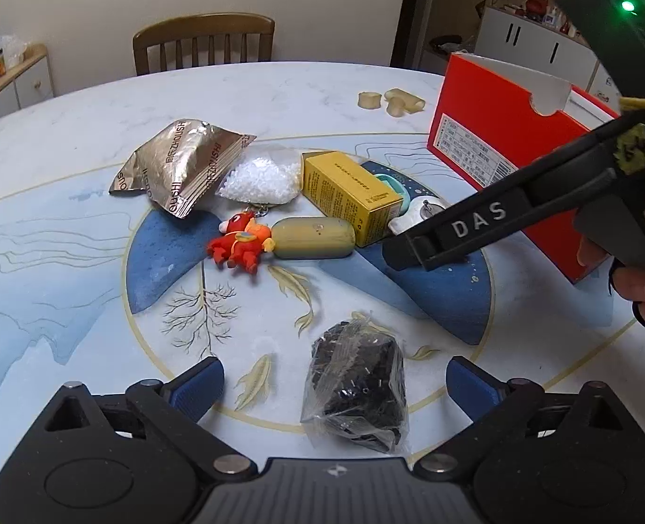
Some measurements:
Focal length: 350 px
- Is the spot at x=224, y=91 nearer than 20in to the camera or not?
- Yes.
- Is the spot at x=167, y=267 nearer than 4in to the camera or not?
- No.
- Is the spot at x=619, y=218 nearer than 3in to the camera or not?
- No.
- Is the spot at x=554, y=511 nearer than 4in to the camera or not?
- Yes.
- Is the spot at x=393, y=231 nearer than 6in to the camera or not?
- No.
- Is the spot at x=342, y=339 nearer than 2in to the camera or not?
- No.
